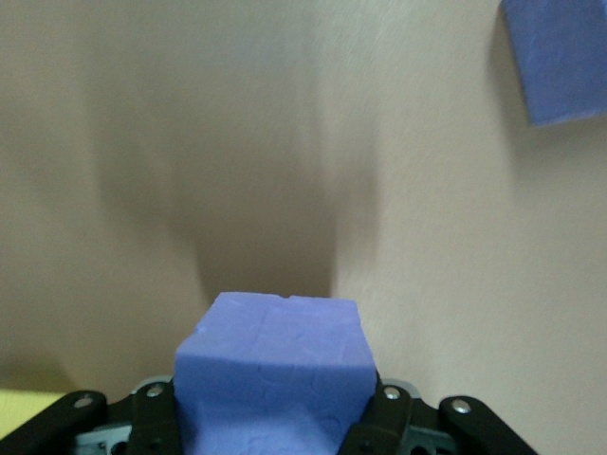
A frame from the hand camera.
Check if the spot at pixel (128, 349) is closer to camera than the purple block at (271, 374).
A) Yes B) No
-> B
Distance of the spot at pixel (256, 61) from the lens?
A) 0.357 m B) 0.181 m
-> B
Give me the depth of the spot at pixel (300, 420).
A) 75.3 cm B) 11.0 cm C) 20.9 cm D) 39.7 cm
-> B
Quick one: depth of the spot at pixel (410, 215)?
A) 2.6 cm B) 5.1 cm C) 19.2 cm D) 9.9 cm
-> C
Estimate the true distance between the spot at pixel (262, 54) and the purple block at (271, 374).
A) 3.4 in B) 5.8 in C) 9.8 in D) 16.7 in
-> B
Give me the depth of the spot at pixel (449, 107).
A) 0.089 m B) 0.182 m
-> B
